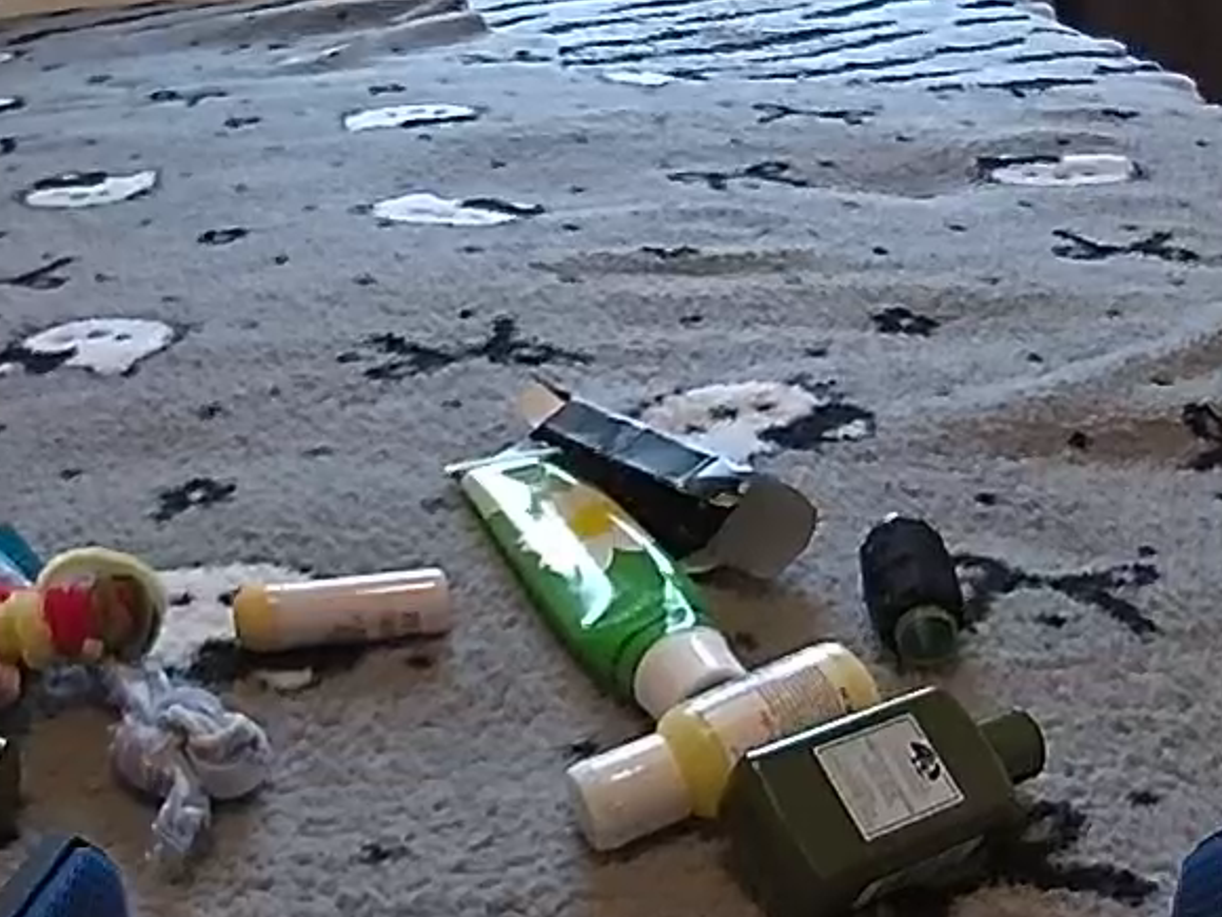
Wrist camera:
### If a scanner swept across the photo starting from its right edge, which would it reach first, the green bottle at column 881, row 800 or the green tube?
The green bottle.

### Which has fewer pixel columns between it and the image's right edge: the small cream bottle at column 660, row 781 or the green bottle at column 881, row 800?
The green bottle.

